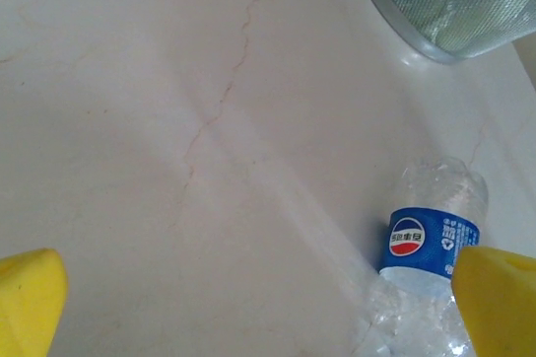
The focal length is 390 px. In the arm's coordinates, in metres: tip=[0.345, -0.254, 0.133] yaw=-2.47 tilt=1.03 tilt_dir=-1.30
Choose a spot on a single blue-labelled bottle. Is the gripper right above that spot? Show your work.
Single blue-labelled bottle: pixel (434, 248)
Where the gripper would land: (124, 290)
Error right in the picture ≈ 0.170 m
Error up in the picture ≈ 0.026 m
Picture right, in the arm's axes = (cos(yaw), sin(yaw)) = (cos(-2.47), sin(-2.47)) = (-0.783, -0.622)
Picture up, in the arm's axes = (-sin(yaw), cos(yaw)) = (0.622, -0.783)
Move = error right × picture right + error up × picture up = 0.170 × (-0.783, -0.622) + 0.026 × (0.622, -0.783) = (-0.117, -0.126) m
New position = tip + move = (0.345, -0.254) + (-0.117, -0.126) = (0.228, -0.380) m
Distance to move = √((-0.117)² + (-0.126)²) = 0.172 m
Lined up (within 0.02 m)? 0.172 ≥ 0.02, so no
